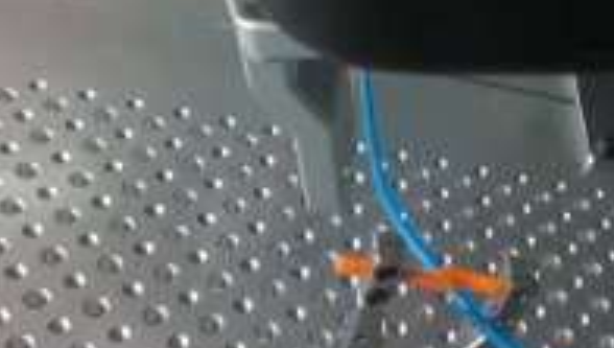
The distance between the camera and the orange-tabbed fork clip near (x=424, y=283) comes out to 17.8 cm.
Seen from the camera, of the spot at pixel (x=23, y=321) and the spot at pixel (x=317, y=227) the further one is the spot at pixel (x=317, y=227).
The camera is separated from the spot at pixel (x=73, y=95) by 43.0 cm.
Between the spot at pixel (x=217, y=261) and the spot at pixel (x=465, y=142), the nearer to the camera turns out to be the spot at pixel (x=217, y=261).
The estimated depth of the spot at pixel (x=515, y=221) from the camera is 42.5 cm.
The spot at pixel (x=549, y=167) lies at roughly 45.6 cm from the camera.
